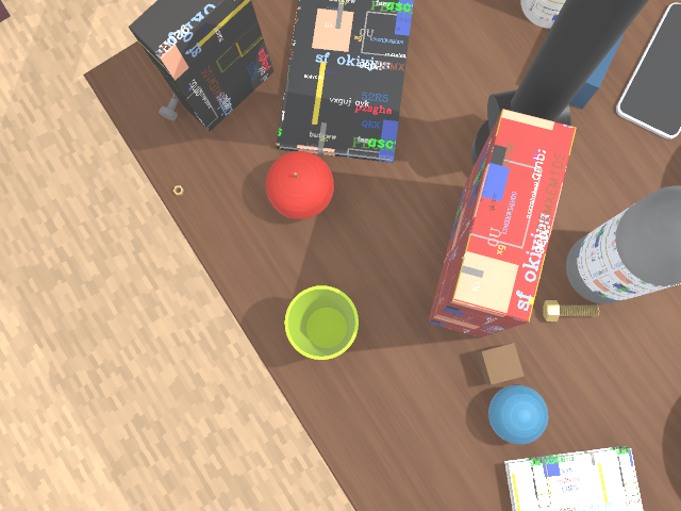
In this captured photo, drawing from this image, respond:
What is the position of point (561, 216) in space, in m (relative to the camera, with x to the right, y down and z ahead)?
(0.235, -0.041, 0.740)

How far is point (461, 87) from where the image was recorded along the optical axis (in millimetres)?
769

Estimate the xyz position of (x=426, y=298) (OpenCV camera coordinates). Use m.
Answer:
(0.090, 0.045, 0.732)

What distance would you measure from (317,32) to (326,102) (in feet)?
0.272

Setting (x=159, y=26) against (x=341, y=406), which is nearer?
(x=159, y=26)

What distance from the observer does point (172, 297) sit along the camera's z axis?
5.087 ft

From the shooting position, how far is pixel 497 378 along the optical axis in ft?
2.239

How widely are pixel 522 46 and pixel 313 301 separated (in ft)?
1.213

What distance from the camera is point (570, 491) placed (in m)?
0.675

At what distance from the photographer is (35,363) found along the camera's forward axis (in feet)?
5.049

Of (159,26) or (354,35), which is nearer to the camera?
(159,26)

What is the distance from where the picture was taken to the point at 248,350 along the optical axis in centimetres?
152.4

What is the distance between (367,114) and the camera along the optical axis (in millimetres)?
754

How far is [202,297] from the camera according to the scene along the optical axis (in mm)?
1548

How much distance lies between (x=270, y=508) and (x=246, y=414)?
201mm

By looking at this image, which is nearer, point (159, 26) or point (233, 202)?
point (159, 26)

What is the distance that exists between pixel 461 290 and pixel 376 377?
24.2 cm

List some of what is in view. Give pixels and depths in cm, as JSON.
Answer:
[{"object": "ball", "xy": [518, 414], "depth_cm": 65.4}, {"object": "box", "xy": [205, 52], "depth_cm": 64.0}, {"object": "bolt", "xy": [558, 310], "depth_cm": 70.6}, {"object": "phone", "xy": [658, 81], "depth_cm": 75.2}]
